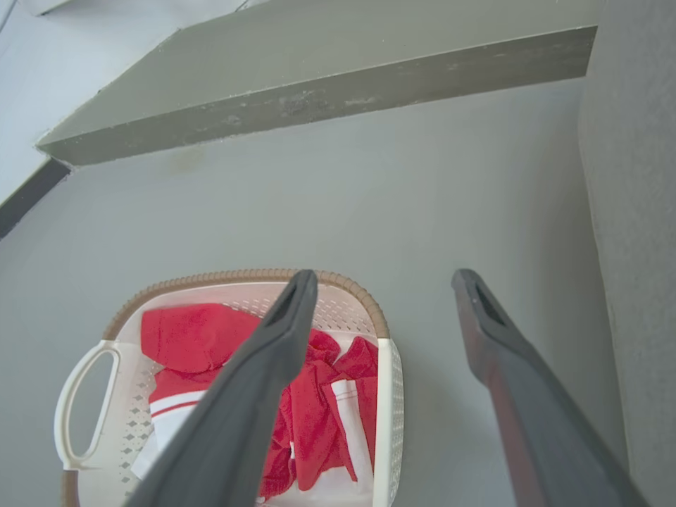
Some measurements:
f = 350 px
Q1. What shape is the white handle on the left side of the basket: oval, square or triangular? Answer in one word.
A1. Oval

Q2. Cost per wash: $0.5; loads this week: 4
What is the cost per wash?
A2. The cost per wash is $0.5.

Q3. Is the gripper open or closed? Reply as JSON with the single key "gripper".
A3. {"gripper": "open"}

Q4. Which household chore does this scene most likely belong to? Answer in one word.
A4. Laundry

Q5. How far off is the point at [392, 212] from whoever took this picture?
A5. 45.1 centimetres

